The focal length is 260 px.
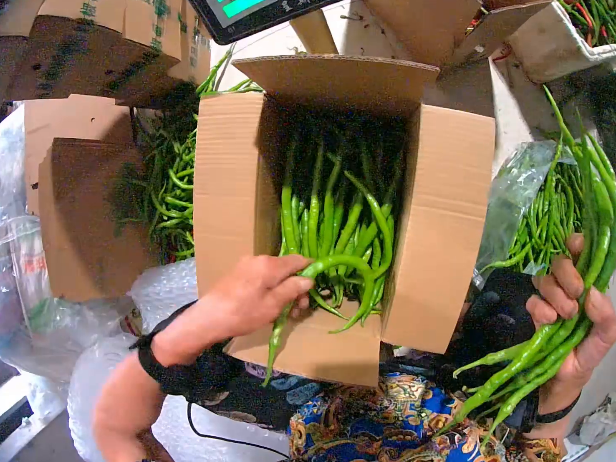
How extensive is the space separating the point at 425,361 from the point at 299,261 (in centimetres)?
29.3

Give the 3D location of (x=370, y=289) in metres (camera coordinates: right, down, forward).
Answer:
(0.081, 0.076, 0.319)

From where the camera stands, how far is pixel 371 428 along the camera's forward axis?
25.5 centimetres

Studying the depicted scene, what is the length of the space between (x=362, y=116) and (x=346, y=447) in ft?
1.42

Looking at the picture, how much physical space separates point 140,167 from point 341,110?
1.672ft

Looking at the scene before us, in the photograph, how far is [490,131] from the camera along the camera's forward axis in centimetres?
20.4

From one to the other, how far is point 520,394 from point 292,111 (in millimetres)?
435

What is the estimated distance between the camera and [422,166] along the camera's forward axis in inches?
9.42

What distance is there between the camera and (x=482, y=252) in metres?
0.41

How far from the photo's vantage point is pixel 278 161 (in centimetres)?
34.4

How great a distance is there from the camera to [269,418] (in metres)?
0.33

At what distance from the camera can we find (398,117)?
32.7 cm

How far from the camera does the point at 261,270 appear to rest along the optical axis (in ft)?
0.76

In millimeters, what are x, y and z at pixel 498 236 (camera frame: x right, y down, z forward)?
(366, 8, 393)

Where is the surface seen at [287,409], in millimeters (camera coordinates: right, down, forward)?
(-36, 288, 340)

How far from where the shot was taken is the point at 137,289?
0.54 metres
